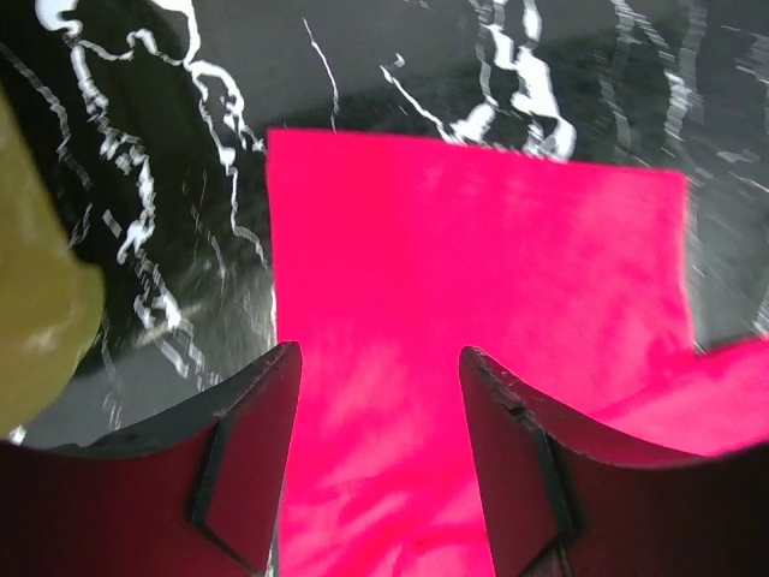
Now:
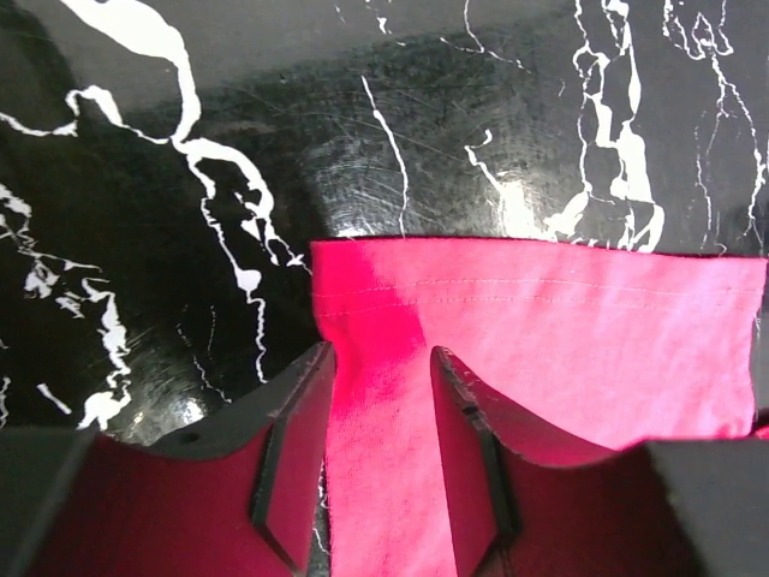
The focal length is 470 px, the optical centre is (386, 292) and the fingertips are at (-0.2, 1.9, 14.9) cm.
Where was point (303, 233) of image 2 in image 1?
[263, 125]
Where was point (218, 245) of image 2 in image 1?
[208, 132]
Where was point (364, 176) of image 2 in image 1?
[305, 86]
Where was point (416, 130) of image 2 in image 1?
[342, 54]
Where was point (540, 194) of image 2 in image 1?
[445, 104]
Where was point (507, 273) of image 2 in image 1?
[421, 169]
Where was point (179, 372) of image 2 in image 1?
[183, 214]
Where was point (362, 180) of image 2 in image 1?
[303, 90]
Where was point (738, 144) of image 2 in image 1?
[646, 67]
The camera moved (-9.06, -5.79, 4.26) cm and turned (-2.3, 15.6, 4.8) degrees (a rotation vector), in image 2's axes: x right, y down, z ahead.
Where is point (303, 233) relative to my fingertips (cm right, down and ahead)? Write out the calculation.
In image 1: (263, 125)
Lens distortion: small
Without the rotation = (263, 125) rotated by (2.3, -15.6, -4.8) degrees = (91, 99)
Disparity in x = 91 - 303 = -212 px
Pixels from centre = 91 - 386 = -295 px
Depth = (focal length * move right - pixels from centre * move ahead) / disparity = (470 * (-9.06) - (-295) * 4.26) / (-212) = (-4258.2 - (-1256.7)) / (-212) = -3001.5 / (-212) = 14.2 cm
Right of the camera = (x - centre x) * depth / focal length = (303 - 386) * 14.2 / 470 = -2.5 cm
Down from the camera = (y - centre y) * depth / focal length = (233 - 292) * 14.2 / 470 = -1.8 cm
Offset = (right, down, depth) - fingertips = (-2.5, -1.8, 14.2) - (-0.2, 1.9, 14.9) = (-2.3, -3.7, -0.7) cm
If I closed now, would that point be between the fingertips? no
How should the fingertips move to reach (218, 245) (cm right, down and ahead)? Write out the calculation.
In image 1: (208, 132)
Lens distortion: small
Without the rotation = (208, 132) rotated by (2.3, -15.6, -4.8) degrees = (18, 106)
Disparity in x = 18 - 218 = -200 px
Pixels from centre = 18 - 386 = -368 px
Depth = (focal length * move right - pixels from centre * move ahead) / disparity = (470 * (-9.06) - (-368) * 4.26) / (-200) = (-4258.2 - (-1567.68)) / (-200) = -2690.52 / (-200) = 13.5 cm
Right of the camera = (x - centre x) * depth / focal length = (218 - 386) * 13.5 / 470 = -4.8 cm
Down from the camera = (y - centre y) * depth / focal length = (245 - 292) * 13.5 / 470 = -1.4 cm
Offset = (right, down, depth) - fingertips = (-4.8, -1.4, 13.5) - (-0.2, 1.9, 14.9) = (-4.6, -3.3, -1.4) cm
If I closed now, would that point be between the fingertips? no
